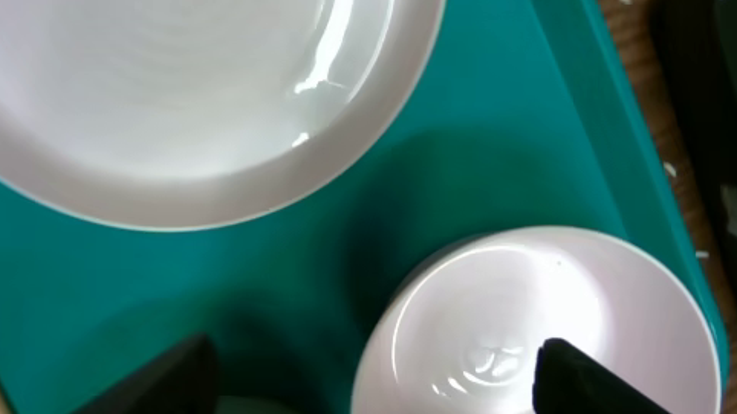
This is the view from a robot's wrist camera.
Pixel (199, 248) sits 19.4 cm from the camera.
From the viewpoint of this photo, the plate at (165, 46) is 18.1 cm away.
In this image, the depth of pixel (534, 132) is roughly 19.2 cm.
